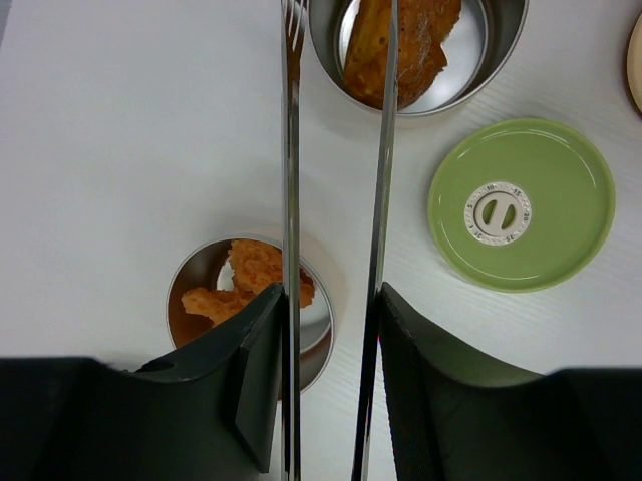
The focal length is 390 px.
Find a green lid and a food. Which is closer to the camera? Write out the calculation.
Green lid: pixel (523, 195), depth ≈ 26.0 cm
Food: pixel (426, 20), depth ≈ 21.9 cm
Compare the depths: 21.9 < 26.0
Answer: food
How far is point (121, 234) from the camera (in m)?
0.33
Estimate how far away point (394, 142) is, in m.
0.28
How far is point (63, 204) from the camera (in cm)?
33.8
